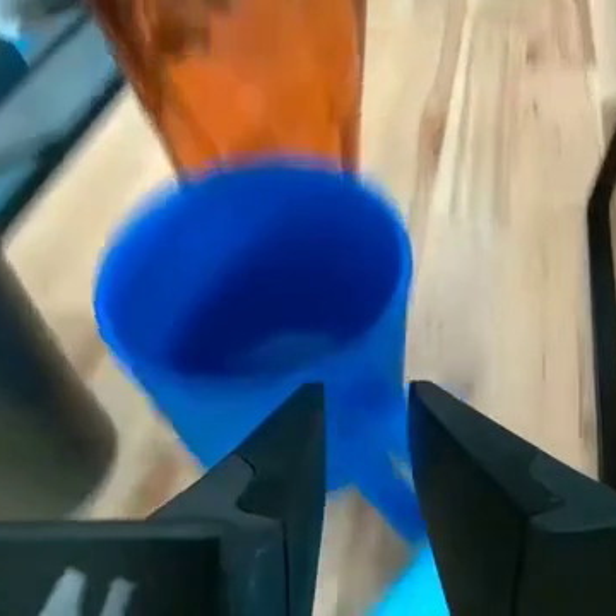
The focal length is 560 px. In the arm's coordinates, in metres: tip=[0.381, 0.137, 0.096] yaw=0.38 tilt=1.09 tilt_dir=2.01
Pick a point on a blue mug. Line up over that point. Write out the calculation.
Blue mug: at (250, 305)
Where the gripper would land: (386, 569)
Error right in the picture ≈ -0.045 m
Error up in the picture ≈ 0.085 m
Picture right, in the arm's axes = (cos(yaw), sin(yaw)) = (cos(0.38), sin(0.38)) = (0.929, 0.371)
Picture up, in the arm's axes = (-sin(yaw), cos(yaw)) = (-0.371, 0.929)
Move = error right × picture right + error up × picture up = -0.045 × (0.929, 0.371) + 0.085 × (-0.371, 0.929) = (-0.073, 0.062) m
Goal = tip + move = (0.381, 0.137) + (-0.073, 0.062) = (0.308, 0.199) m
Length of the move = √((-0.073)² + 0.062²) = 0.096 m
Lined up before moving (within 0.02 m)? 0.096 ≥ 0.02, so no
